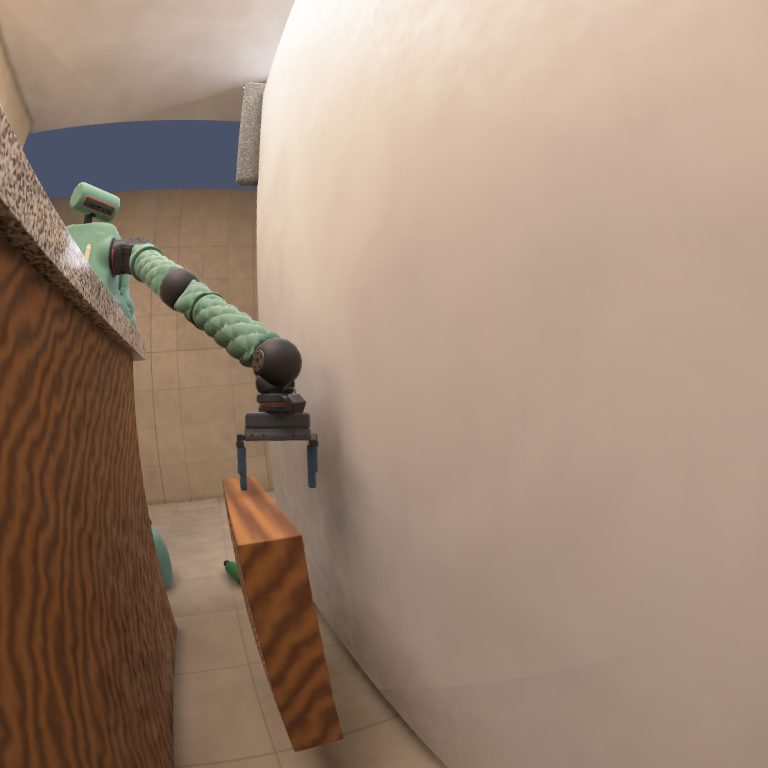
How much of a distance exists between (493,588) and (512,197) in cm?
34.2

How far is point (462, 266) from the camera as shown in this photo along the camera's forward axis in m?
0.337

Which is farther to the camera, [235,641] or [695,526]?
[235,641]

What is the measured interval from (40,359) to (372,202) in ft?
1.576

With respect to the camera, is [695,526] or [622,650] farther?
[622,650]

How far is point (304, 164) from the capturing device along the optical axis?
80.5 cm

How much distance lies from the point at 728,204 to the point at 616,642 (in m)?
0.281

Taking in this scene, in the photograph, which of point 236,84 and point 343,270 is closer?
point 343,270

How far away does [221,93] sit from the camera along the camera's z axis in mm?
1825

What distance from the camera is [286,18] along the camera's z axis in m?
1.348

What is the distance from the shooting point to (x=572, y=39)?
0.588ft

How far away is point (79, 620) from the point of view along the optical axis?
31.1 cm

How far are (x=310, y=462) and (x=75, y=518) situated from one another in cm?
40.0

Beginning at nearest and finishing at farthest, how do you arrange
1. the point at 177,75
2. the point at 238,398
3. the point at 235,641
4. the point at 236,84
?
the point at 235,641 < the point at 177,75 < the point at 236,84 < the point at 238,398

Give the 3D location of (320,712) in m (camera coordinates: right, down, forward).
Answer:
(-0.079, 0.410, 0.359)

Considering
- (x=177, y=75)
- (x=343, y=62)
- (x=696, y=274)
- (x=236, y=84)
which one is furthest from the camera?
(x=236, y=84)

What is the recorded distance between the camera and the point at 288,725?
33.9 centimetres

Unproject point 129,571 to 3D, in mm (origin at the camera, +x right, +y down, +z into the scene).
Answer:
(-508, 375, 597)

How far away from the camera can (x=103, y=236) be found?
112.9cm

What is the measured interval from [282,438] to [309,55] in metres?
0.991

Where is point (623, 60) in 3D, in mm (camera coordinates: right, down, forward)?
(153, -207, 153)

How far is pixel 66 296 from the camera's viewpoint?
416 mm

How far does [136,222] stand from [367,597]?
11.250ft
